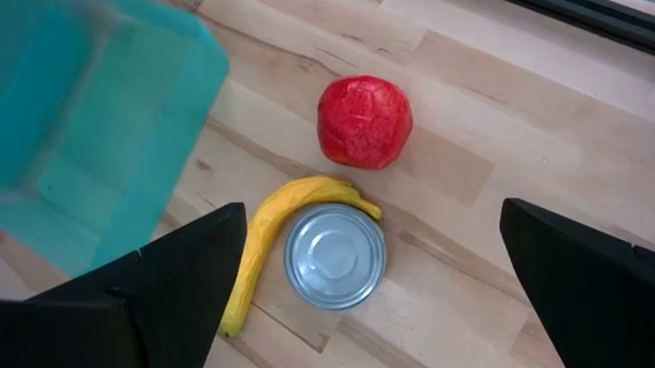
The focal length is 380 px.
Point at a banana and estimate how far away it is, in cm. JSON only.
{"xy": [311, 189], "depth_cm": 32.3}
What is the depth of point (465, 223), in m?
0.319
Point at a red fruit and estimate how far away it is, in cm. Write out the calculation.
Position in the image: (366, 119)
Edges: (318, 122), (412, 122)
Span in the image = 412 - 318 = 94 px
True span ~ 7.2 cm
Depth = focal length * true span / span in the image = 380 * 7.2 / 94 = 29.1 cm
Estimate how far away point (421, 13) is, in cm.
35.9
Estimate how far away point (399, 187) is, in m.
0.337
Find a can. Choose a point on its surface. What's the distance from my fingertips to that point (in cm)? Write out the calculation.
Where the fingertips would meet: pixel (382, 224), depth ~ 10.9 cm
Can: pixel (334, 242), depth ~ 31.3 cm
Ahead = object depth - fingertip depth = 31.3 - 10.9 = 20.4 cm
Right of the fingertips ~ -2.0 cm
Down from the fingertips ~ 5.0 cm
Straight-line distance = sqrt(ahead**2 + right**2 + down**2) = sqrt(20.4**2 + (-2.0)**2 + 5.0**2) = 21.1 cm
